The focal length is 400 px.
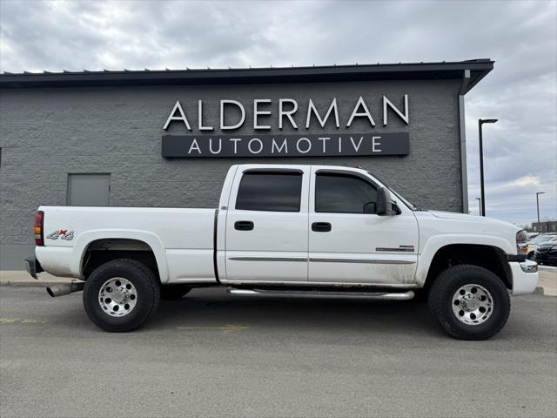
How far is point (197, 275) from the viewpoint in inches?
195

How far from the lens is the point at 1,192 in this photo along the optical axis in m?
11.4

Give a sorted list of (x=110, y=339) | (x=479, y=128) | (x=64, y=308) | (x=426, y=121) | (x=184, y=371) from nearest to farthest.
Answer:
(x=184, y=371) < (x=110, y=339) < (x=64, y=308) < (x=426, y=121) < (x=479, y=128)

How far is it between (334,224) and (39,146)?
10247mm

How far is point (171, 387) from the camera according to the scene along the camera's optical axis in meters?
3.34

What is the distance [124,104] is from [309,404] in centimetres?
1053

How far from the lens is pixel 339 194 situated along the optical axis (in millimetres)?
5043

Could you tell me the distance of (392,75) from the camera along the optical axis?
10.6 meters

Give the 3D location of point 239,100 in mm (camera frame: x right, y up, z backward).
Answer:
(-1089, 3046, -11180)

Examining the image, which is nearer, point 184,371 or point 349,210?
point 184,371

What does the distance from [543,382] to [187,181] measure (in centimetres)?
923

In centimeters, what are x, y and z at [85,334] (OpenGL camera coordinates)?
(-237, -155, -489)

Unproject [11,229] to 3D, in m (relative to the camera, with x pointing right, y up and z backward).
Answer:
(-7.59, -0.58, -11.32)

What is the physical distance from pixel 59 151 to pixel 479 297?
11251 mm

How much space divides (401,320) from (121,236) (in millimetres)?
3961

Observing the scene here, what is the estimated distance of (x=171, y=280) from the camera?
5.01m

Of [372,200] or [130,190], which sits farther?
[130,190]

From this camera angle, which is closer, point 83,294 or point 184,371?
point 184,371

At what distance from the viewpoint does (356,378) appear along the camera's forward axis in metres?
3.56

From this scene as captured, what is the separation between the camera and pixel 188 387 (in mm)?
3357

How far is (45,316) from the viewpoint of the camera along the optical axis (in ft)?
19.4

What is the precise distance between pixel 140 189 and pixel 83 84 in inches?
137

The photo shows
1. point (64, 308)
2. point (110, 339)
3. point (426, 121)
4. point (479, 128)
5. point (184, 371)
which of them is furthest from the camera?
point (479, 128)
